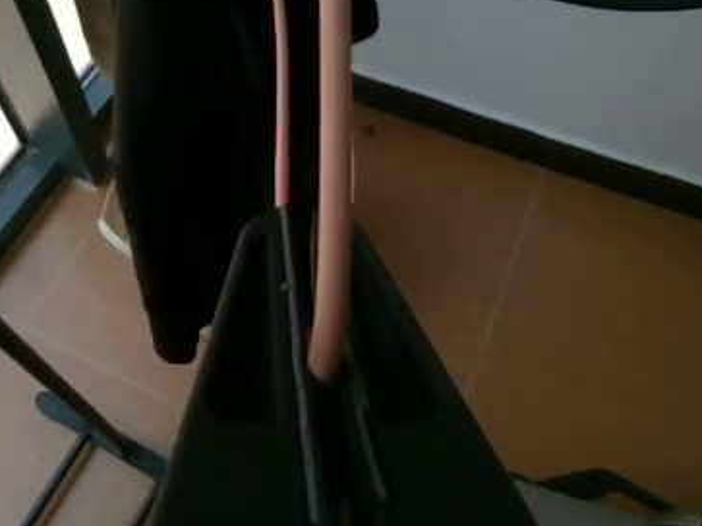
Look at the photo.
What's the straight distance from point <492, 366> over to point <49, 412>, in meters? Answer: Around 0.822 meters.
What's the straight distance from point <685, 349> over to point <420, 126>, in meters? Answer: Around 0.702 meters.
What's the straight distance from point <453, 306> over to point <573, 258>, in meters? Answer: Around 0.277 meters.
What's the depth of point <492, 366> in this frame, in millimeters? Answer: Around 1216 millimeters.
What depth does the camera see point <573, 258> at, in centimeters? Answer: Around 134.6 centimeters.
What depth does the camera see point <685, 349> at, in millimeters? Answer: Around 1268 millimeters.
